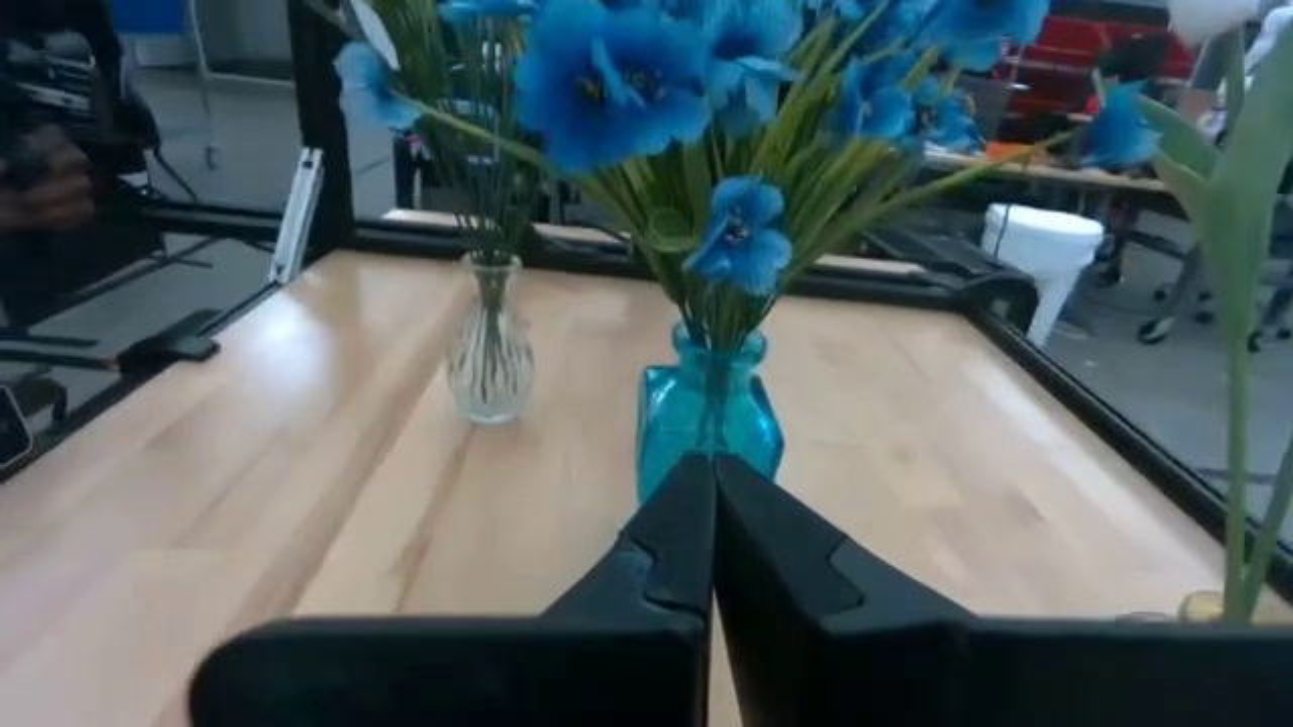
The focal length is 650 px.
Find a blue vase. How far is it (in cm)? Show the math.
Position in the image: (708, 412)
Edges: (638, 416), (766, 394)
Size in pixels = sqrt((766 - 638)**2 + (416 - 394)**2) = 130 px
Actual size ~ 6.2 cm
Depth = focal length * actual size / size in pixels = 650 * 6.2 / 130 = 31.0 cm
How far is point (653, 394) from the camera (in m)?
0.32
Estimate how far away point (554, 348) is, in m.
0.57
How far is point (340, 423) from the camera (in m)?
0.43
